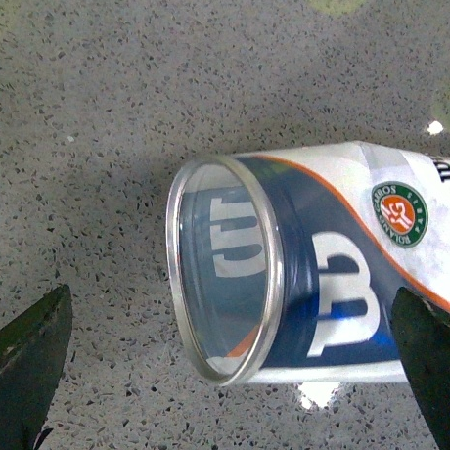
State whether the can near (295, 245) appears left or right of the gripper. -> Right.
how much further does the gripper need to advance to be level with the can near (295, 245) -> 0.6 in.
